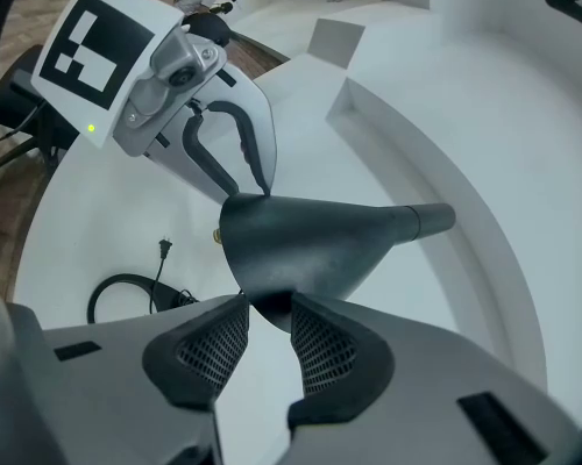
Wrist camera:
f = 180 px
The point at (x=268, y=337) closer than 100 centimeters to the lens? Write 1 for yes and 0 for no.
=> 1
Length of the straight line joining the point at (x=304, y=85) and the point at (x=268, y=337)? Give it in cm.
=> ~97.3 centimeters
Check: the point at (x=283, y=251) nearer than 16 centimeters to camera? Write 1 for yes and 0 for no.
=> 1
distance from camera to the point at (x=212, y=120)? Give it in cm.
=> ~65.2 centimeters
